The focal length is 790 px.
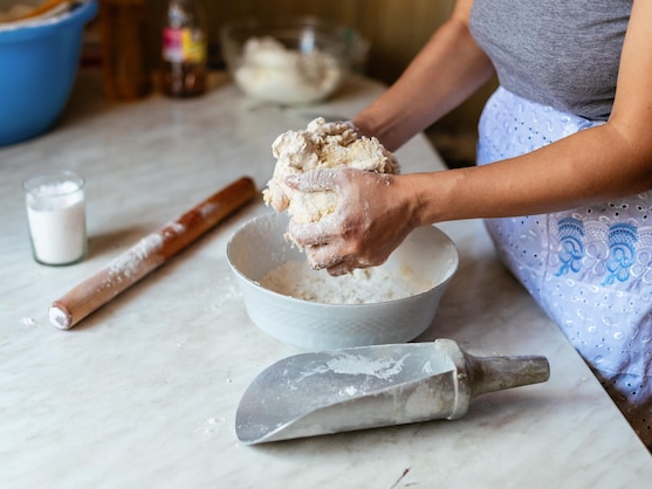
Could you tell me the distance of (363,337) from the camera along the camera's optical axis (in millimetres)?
1065

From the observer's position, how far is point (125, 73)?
1.95m

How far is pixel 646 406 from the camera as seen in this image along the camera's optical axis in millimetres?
1172

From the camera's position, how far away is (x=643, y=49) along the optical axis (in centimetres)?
86

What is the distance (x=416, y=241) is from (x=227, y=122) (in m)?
0.81

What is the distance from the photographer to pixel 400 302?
1.04 metres

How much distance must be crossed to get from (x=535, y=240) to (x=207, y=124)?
958 millimetres

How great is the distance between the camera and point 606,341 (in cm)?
113

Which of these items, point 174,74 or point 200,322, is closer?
point 200,322

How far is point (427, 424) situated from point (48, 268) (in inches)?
26.9

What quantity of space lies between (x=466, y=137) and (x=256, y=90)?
0.96 metres

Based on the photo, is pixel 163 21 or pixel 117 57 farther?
pixel 163 21

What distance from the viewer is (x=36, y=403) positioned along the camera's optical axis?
995mm

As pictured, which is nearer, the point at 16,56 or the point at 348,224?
the point at 348,224

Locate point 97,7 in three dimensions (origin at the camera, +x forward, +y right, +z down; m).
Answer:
(1.76, -0.51, -0.53)

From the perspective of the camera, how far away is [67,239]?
4.19ft

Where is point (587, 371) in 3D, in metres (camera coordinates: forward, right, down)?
(1.10, 0.36, 0.18)

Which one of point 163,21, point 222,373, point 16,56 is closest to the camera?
point 222,373

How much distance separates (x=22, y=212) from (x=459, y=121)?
1.66 meters

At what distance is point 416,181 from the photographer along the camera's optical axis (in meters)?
0.97

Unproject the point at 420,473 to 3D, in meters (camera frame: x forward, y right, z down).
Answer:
(0.90, 0.11, 0.26)

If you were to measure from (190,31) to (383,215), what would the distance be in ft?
3.66

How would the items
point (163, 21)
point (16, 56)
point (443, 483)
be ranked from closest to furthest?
point (443, 483)
point (16, 56)
point (163, 21)
